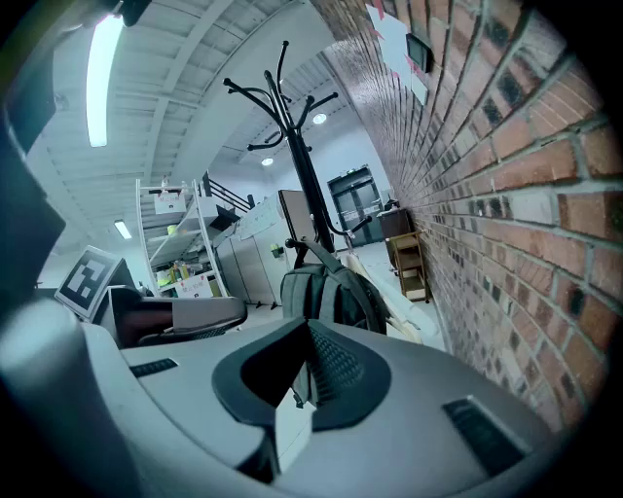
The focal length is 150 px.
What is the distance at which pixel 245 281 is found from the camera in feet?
9.364

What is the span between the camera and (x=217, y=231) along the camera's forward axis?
4.063 m

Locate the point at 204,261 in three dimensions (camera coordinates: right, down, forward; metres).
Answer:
(-3.020, 0.376, 3.634)

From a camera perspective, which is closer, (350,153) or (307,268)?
(307,268)

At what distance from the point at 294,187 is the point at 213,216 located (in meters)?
3.366

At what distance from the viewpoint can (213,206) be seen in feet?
11.662

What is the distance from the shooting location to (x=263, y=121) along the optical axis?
12.759ft

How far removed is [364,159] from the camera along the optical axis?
182.58 inches

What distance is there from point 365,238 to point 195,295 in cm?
524.5

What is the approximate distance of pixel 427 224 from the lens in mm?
1014

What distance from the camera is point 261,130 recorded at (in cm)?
429.4

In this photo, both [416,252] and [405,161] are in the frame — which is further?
[416,252]

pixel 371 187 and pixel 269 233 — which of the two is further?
pixel 371 187

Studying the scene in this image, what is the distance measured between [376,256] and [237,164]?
601.0 centimetres

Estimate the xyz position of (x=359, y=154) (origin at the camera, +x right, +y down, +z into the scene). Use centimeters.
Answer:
(174.6, -340.3, 466.4)

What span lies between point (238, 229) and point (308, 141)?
509.6 centimetres

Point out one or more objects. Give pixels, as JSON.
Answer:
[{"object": "backpack", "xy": [327, 298]}]

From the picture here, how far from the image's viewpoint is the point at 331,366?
0.241 feet
